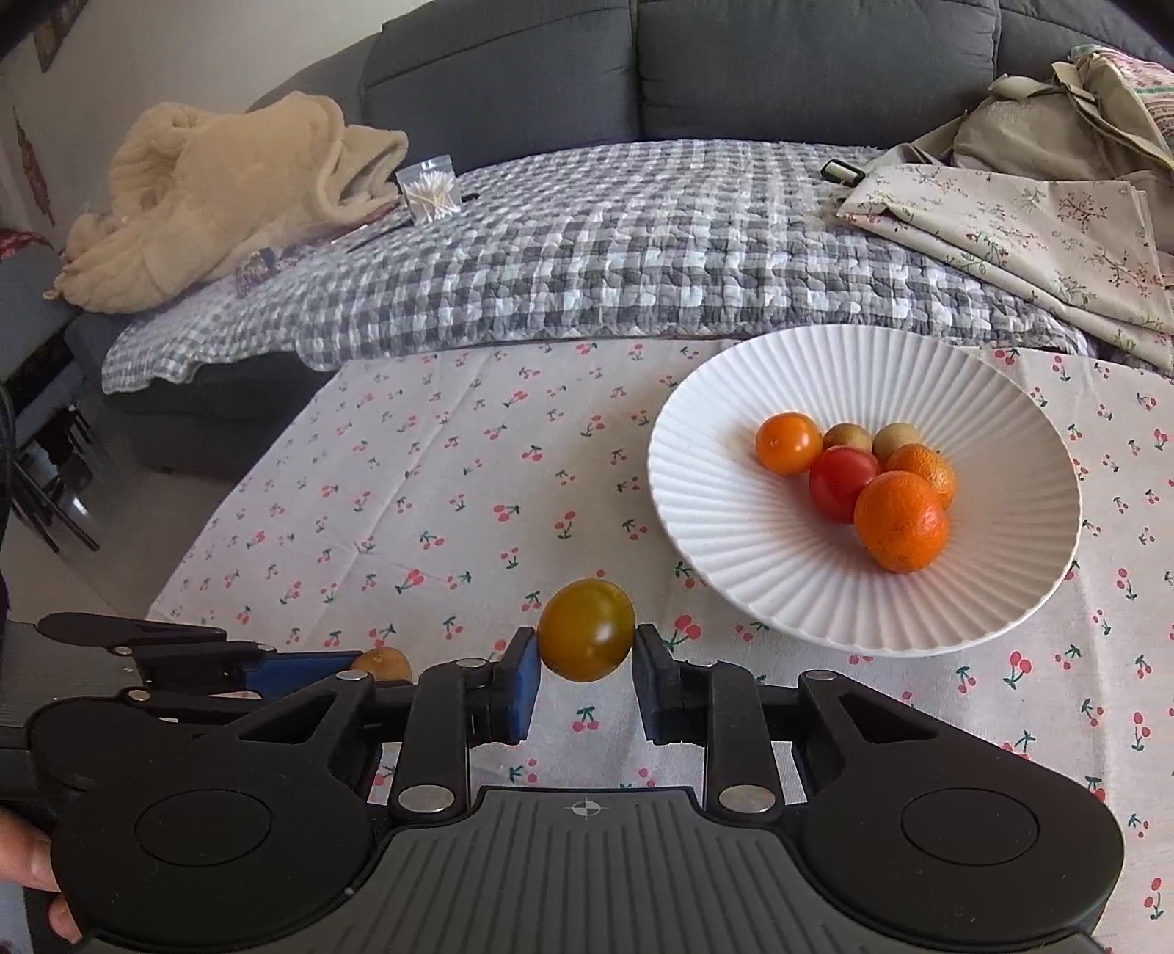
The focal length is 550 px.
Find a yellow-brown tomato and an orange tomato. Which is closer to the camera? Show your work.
Yellow-brown tomato: pixel (588, 630), depth ≈ 13.3 cm
Orange tomato: pixel (787, 442), depth ≈ 24.5 cm
Comparison: 13.3 < 24.5
Answer: yellow-brown tomato
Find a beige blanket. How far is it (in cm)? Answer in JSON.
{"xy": [213, 191], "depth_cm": 79.4}
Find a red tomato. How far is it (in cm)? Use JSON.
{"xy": [844, 483], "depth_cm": 22.8}
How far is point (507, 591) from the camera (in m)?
0.274
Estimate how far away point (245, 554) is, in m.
0.344
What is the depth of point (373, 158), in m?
0.797
